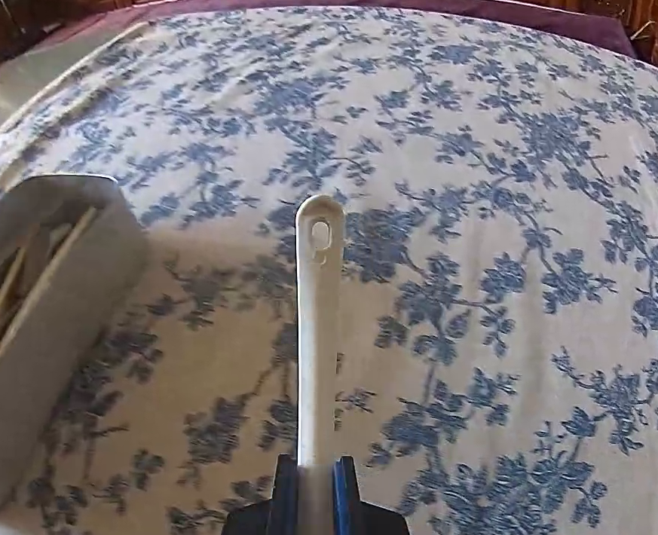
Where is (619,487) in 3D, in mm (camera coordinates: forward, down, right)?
(162, 92, 134)

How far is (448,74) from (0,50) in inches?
70.53

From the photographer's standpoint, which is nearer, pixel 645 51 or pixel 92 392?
pixel 92 392

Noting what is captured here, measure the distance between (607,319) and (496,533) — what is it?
0.440ft

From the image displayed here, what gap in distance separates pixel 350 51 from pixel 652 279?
376 mm

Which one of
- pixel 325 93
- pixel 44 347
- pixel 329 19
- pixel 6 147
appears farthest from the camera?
pixel 329 19

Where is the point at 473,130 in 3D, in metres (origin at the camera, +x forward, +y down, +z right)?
(0.347, -0.112, 0.113)

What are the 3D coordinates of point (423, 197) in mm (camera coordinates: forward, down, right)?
(296, -46, 60)

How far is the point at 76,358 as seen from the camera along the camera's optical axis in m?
0.230

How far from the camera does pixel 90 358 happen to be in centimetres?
23.7

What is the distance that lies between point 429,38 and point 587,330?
0.406 metres

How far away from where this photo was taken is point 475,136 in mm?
341

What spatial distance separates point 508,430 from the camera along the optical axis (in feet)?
0.617

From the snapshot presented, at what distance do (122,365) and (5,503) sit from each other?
0.105 meters

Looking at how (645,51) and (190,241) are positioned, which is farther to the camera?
(645,51)

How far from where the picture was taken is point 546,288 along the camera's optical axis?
9.43 inches

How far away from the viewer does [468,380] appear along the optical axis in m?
0.207

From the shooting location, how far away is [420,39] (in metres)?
0.488

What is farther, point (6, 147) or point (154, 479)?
point (6, 147)

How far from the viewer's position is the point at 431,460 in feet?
0.601

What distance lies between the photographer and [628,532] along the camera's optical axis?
0.148 metres

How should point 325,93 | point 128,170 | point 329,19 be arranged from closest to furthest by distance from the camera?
point 128,170, point 325,93, point 329,19

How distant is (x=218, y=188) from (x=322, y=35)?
12.13 inches
